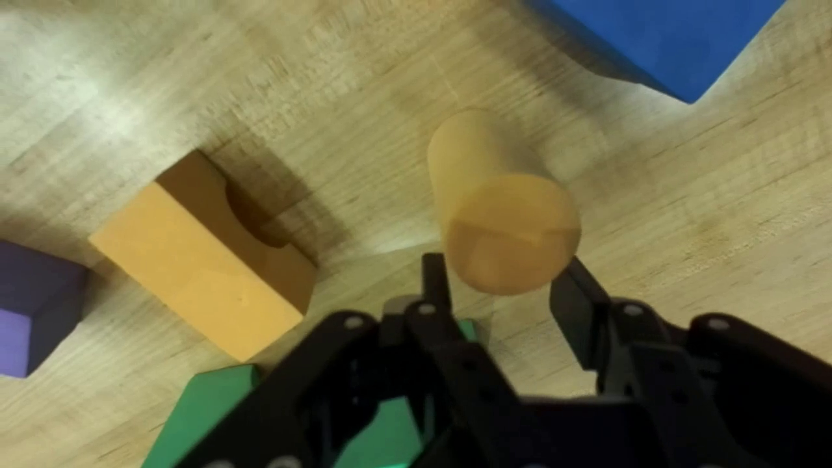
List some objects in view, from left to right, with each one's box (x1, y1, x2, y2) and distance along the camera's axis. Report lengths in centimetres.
purple block: [0, 240, 87, 378], 19.8 cm
orange arch block: [90, 151, 317, 361], 17.1 cm
green block: [142, 365, 259, 468], 23.1 cm
green block: [334, 319, 477, 468], 18.4 cm
orange cylinder block: [428, 110, 581, 295], 13.0 cm
blue block: [528, 0, 785, 103], 14.5 cm

